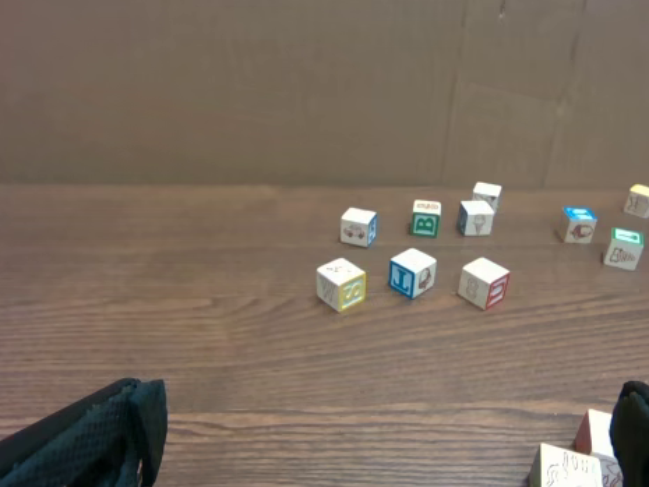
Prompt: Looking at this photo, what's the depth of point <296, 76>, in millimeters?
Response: Its depth is about 570 millimeters.

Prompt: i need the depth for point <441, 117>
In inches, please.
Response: It's about 22.8 inches away.

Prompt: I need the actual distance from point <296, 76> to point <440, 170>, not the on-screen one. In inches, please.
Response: Straight line: 8.9 inches.

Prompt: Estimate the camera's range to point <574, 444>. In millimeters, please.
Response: The camera is 265 millimeters from point <574, 444>.

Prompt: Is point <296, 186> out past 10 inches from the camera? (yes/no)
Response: Yes

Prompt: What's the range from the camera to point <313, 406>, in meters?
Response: Point <313, 406> sits about 0.300 meters away.

